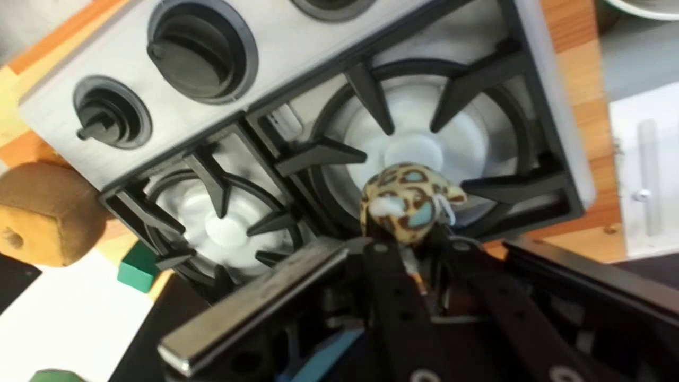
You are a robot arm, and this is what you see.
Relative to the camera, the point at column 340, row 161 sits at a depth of 20.2 centimeters.
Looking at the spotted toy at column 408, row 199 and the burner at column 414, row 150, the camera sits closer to the spotted toy.
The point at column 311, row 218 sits 24.1 centimeters from the camera.
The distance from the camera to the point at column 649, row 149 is 20.5 centimeters.
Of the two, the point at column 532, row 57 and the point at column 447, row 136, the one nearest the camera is the point at column 532, row 57.
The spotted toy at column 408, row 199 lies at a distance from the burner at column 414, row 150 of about 5.6 centimeters.
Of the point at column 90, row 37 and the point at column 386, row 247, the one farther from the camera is the point at column 90, row 37.
